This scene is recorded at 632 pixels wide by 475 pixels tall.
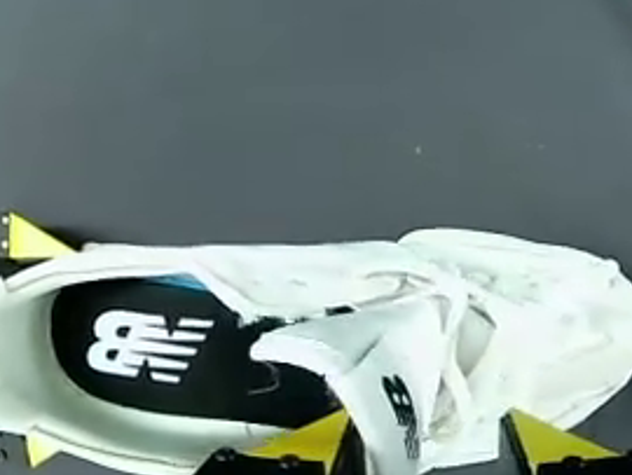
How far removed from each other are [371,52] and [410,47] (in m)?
0.022

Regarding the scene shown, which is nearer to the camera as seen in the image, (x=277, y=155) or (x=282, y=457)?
(x=282, y=457)

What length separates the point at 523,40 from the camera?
24.7cm

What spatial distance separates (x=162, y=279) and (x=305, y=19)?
0.156m

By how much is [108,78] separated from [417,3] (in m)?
0.180

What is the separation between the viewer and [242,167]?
246mm

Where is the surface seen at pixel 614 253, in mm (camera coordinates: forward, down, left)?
(233, 10, -162)

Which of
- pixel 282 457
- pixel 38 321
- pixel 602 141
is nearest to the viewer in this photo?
pixel 282 457

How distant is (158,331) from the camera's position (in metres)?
0.198

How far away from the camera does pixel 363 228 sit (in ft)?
0.788

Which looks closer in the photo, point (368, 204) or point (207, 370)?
point (207, 370)

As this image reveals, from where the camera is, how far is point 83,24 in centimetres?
25.8

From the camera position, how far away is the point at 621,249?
233 mm

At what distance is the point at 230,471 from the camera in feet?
0.292

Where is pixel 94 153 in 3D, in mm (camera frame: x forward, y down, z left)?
(250, -44, 124)

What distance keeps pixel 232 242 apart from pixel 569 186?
18.0 cm

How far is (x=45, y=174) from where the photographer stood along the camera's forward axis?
9.85 inches

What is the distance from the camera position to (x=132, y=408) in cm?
20.0

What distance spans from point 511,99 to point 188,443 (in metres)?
0.233

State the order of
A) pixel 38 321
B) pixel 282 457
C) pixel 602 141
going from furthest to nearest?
pixel 602 141
pixel 38 321
pixel 282 457

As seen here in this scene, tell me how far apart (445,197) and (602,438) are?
163 millimetres

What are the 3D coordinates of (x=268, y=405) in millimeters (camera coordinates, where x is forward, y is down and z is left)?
(200, 71, 23)

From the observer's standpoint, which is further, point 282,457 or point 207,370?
point 207,370
